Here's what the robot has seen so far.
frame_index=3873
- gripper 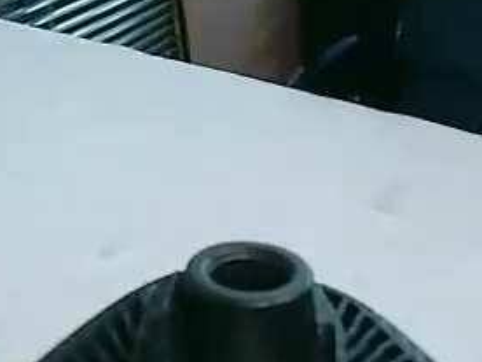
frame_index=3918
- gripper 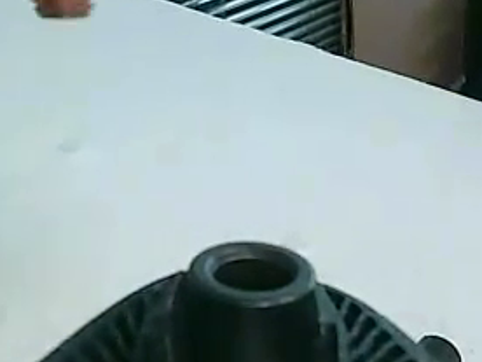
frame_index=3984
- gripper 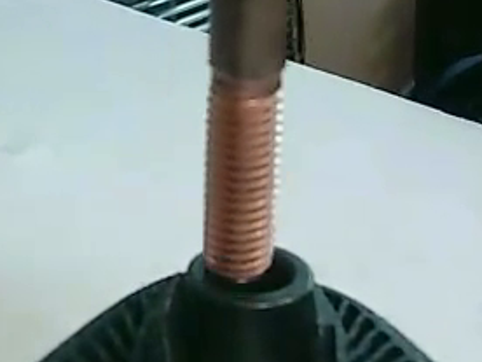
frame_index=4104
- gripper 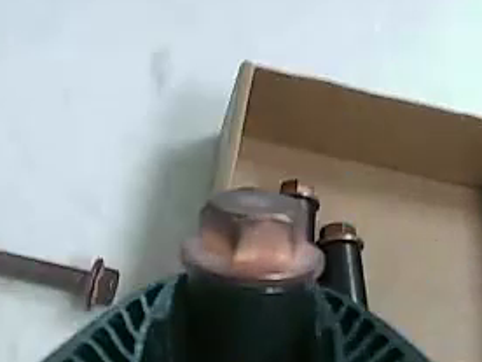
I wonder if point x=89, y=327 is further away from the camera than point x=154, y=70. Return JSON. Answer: {"estimate": false}
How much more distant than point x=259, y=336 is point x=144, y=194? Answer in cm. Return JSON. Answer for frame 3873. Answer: {"estimate_cm": 27.7}
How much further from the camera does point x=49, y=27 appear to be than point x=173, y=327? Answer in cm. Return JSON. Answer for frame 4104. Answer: {"estimate_cm": 25.3}
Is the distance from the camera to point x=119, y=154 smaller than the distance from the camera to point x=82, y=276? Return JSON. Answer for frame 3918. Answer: {"estimate": false}
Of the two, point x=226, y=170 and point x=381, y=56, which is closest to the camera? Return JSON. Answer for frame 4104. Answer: {"estimate": "point x=226, y=170"}
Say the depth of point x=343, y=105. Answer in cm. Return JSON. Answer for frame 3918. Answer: {"estimate_cm": 47.3}
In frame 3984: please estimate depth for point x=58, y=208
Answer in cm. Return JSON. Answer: {"estimate_cm": 38.0}
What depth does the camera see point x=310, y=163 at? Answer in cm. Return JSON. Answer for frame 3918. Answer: {"estimate_cm": 41.5}
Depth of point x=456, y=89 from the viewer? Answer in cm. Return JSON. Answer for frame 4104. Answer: {"estimate_cm": 40.2}
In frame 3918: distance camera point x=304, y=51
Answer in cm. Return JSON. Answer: {"estimate_cm": 53.9}
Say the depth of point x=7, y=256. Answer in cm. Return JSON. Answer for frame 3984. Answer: {"estimate_cm": 34.7}
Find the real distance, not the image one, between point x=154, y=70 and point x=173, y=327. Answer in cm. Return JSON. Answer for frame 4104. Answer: {"estimate_cm": 26.2}
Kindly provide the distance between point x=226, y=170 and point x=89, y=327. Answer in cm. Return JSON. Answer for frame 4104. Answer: {"estimate_cm": 16.9}
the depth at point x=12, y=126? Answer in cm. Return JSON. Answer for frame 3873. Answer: {"estimate_cm": 45.2}
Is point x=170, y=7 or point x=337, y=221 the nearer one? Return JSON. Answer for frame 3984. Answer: {"estimate": "point x=337, y=221"}
